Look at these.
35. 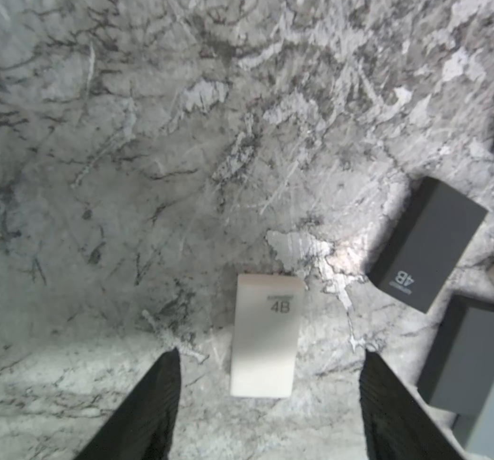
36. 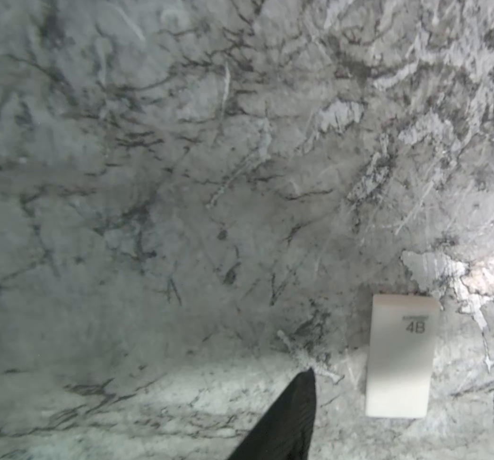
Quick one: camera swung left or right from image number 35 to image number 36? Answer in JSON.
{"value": "left"}
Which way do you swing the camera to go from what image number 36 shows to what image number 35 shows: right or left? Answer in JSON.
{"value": "right"}
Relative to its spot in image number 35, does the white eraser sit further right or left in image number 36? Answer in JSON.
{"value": "right"}
